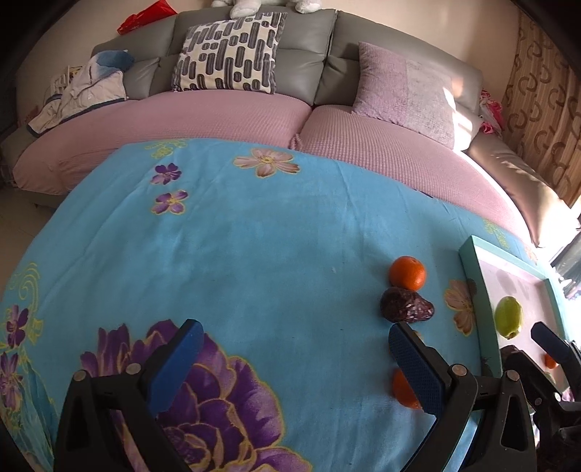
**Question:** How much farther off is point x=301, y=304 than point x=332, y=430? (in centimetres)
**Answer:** 5.8 centimetres

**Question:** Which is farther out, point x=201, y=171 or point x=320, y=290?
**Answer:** point x=201, y=171

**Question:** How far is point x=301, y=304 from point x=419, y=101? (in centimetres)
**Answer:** 75.1 centimetres

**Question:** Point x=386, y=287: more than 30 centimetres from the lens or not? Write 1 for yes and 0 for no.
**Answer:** 0

